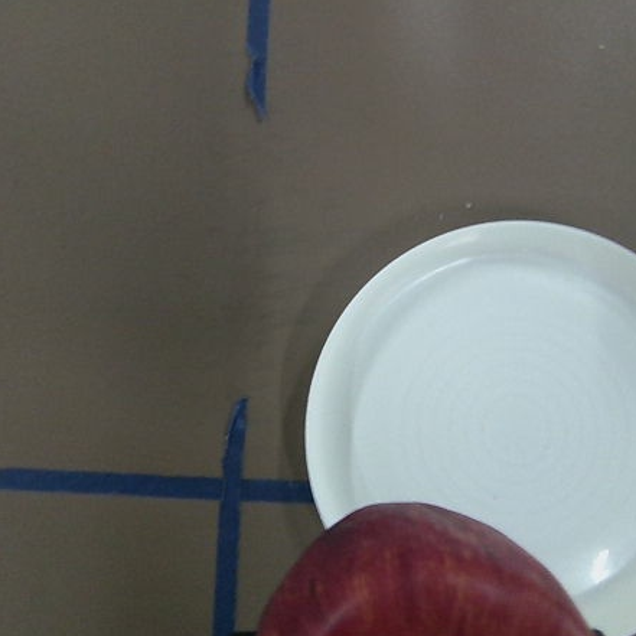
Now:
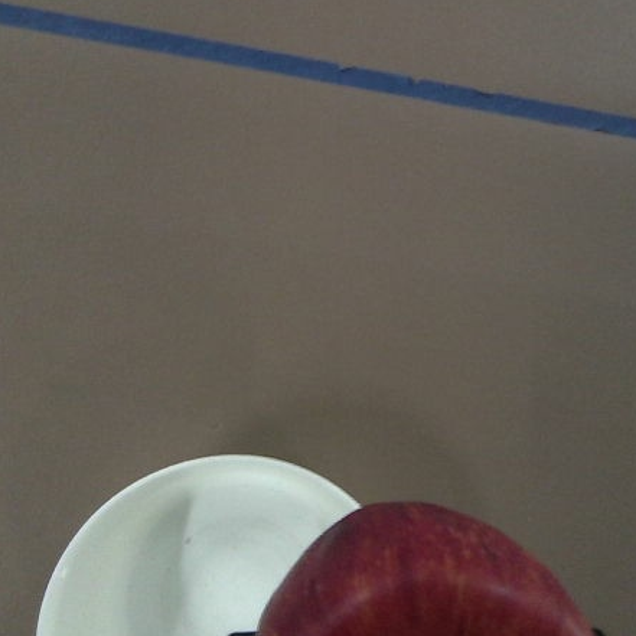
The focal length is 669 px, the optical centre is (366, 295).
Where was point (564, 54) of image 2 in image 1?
[85, 416]
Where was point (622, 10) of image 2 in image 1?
[145, 360]
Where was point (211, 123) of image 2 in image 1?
out of view
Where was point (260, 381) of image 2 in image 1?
out of view
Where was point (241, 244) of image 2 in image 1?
out of view
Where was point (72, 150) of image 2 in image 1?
out of view
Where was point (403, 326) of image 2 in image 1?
out of view
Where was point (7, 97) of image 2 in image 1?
out of view
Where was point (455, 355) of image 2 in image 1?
out of view
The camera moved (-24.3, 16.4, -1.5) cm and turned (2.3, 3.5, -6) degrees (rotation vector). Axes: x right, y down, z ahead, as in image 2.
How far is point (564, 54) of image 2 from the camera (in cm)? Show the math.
In image 1: (85, 416)
Lens distortion: small
Corrected for the turn = (85, 416) rotated by (-2.3, -3.5, 6) degrees = (20, 414)
Parallax in x = 20 − 564 = -544 px
Pixels from centre = 20 − 366 = -346 px
Depth = (focal length × move right − pixels from centre × move ahead) / parallax = (669 × (-24.3) − (-346) × (-1.5)) / (-544) = (-16256.7 − 519) / (-544) = -16775.7 / (-544) = 30.8 cm
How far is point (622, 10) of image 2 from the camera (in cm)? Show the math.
In image 1: (145, 360)
Lens distortion: small
Corrected for the turn = (145, 360) rotated by (-2.3, -3.5, 6) degrees = (91, 363)
Parallax in x = 91 − 622 = -531 px
Pixels from centre = 91 − 366 = -275 px
Depth = (focal length × move right − pixels from centre × move ahead) / parallax = (669 × (-24.3) − (-275) × (-1.5)) / (-531) = (-16256.7 − 412.5) / (-531) = -16669.2 / (-531) = 31.4 cm
